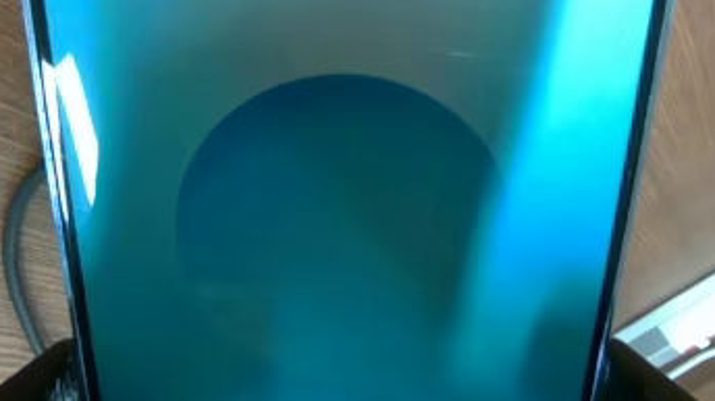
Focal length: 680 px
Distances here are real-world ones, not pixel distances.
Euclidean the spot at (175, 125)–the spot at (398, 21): 0.03 meters
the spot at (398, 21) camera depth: 0.07 meters
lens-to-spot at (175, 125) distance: 0.07 meters
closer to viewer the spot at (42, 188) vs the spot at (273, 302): The spot at (273, 302)
